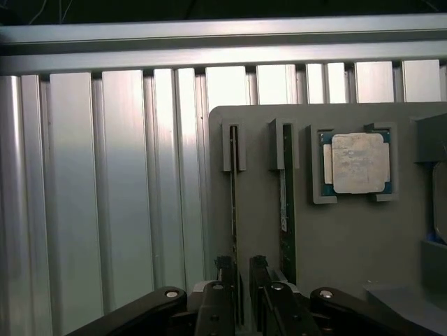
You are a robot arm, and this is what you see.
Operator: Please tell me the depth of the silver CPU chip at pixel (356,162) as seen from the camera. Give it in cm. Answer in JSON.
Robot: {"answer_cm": 19.6}
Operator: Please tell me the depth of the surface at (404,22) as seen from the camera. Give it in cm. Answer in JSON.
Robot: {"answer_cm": 22.1}
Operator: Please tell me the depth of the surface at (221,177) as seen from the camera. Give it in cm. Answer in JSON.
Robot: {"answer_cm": 20.8}
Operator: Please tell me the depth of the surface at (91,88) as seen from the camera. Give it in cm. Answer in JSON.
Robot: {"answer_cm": 21.3}
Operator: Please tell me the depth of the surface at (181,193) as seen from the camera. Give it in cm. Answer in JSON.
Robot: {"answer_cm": 21.3}
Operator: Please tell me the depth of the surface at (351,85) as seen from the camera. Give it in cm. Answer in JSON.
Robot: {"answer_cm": 22.0}
